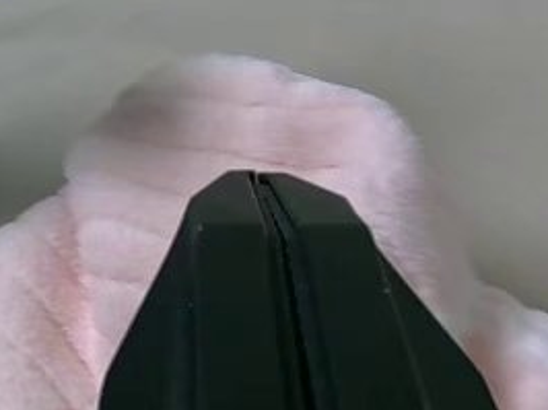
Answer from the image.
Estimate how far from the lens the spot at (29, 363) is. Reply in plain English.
14.8 cm.

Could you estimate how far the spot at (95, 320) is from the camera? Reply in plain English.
It's roughly 15.4 cm from the lens.

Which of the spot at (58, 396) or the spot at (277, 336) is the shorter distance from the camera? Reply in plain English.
The spot at (277, 336) sits closer.

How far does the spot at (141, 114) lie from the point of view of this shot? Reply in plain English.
About 18.4 cm from the camera.

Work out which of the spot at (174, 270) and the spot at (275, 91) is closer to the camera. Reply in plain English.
The spot at (174, 270) is closest.

